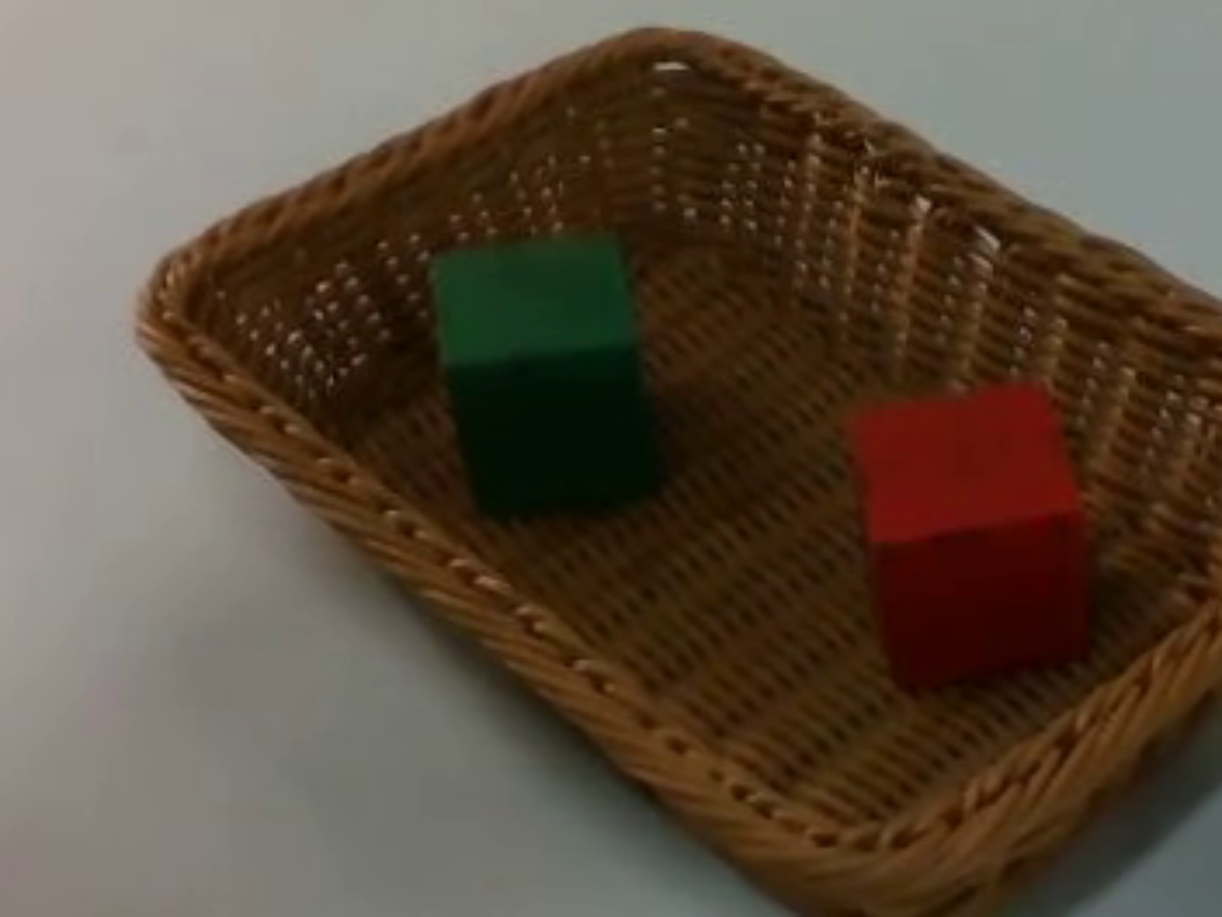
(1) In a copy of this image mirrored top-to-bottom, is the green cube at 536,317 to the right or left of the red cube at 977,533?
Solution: left
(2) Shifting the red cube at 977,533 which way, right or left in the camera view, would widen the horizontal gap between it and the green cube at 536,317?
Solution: right
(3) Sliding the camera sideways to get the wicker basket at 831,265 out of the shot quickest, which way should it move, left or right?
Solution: left
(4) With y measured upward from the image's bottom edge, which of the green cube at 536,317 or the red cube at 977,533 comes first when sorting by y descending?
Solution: the green cube
